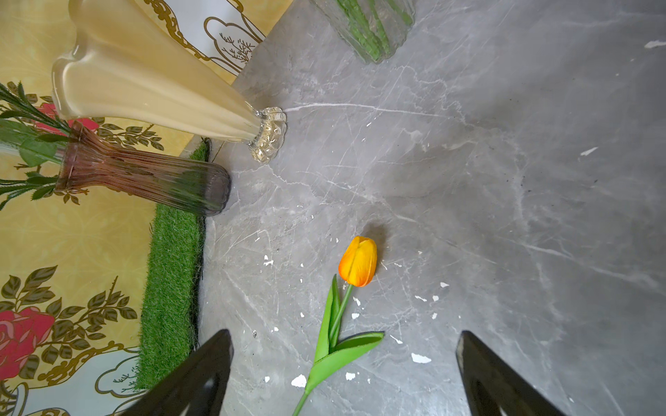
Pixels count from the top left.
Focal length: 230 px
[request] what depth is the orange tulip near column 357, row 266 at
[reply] Maybe 8.7 in.
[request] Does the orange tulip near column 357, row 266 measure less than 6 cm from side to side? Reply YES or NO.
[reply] YES.
